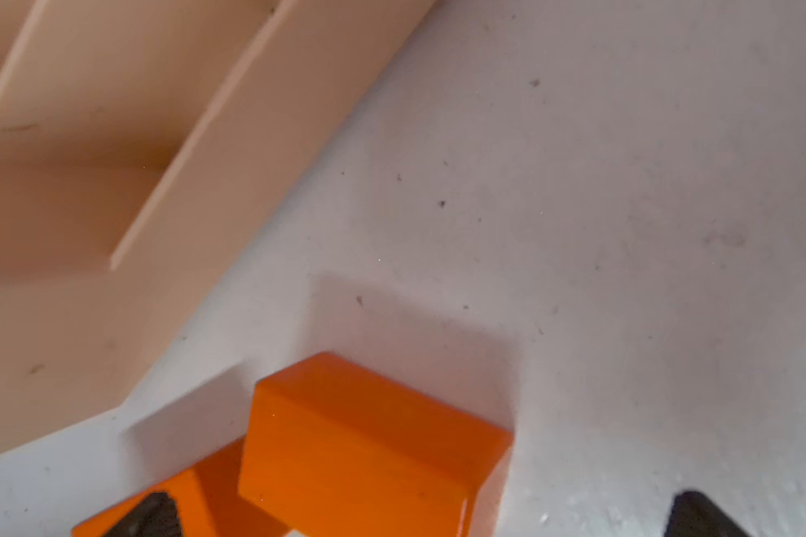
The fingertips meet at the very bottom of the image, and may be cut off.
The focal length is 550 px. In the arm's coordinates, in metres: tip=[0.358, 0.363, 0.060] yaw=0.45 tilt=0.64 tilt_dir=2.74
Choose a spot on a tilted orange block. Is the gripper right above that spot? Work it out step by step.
Tilted orange block: at (375, 475)
Where the gripper would land: (494, 451)
Error right in the picture: about -0.024 m
Error up in the picture: about -0.005 m
Picture right, in the arm's axes = (cos(yaw), sin(yaw)) = (cos(0.45), sin(0.45)) = (0.900, 0.435)
Picture up, in the arm's axes = (-sin(yaw), cos(yaw)) = (-0.435, 0.900)
Move = error right * picture right + error up * picture up = -0.024 * (0.900, 0.435) + (-0.005) * (-0.435, 0.900) = (-0.019, -0.015) m
Goal = tip + move = (0.358, 0.363) + (-0.019, -0.015) = (0.339, 0.348) m
Length of the move = sqrt((-0.019)^2 + (-0.015)^2) = 0.024 m
Lined up (within 0.02 m)? 0.024 >= 0.02, so no
